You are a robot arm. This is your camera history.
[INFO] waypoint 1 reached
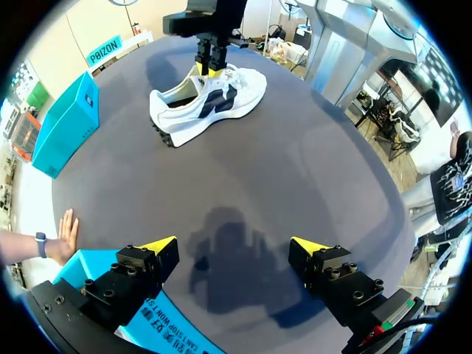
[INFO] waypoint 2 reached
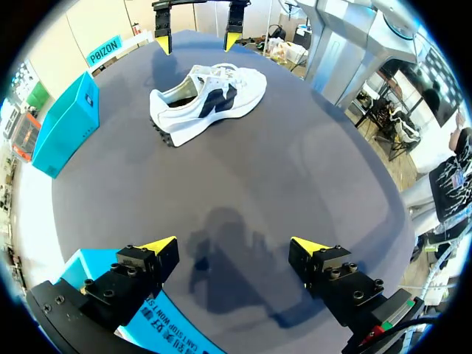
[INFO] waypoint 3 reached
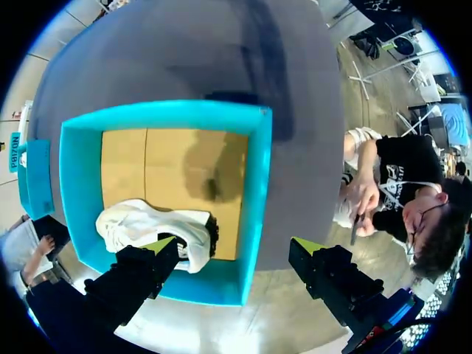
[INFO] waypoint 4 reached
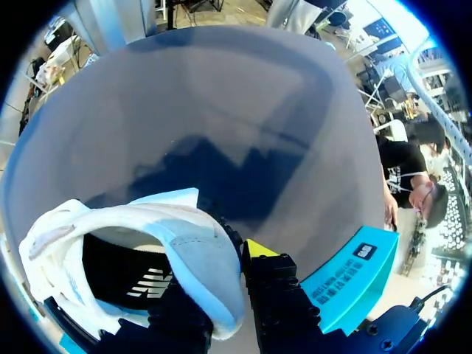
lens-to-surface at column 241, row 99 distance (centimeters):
24.5
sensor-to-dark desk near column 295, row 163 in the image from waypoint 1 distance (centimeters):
30.4
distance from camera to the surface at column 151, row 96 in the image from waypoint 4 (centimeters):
20.3
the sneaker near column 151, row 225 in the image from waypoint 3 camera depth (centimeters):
22.5
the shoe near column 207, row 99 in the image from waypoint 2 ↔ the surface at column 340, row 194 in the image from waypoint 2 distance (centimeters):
33.4
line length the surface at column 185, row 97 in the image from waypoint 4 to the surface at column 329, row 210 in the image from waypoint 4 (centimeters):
36.3
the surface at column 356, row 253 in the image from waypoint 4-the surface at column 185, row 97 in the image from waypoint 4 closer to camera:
surface at column 185, row 97 in the image from waypoint 4
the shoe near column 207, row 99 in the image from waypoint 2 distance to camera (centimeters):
26.0
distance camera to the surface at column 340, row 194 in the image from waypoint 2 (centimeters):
28.3
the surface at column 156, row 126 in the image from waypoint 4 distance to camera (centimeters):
20.8
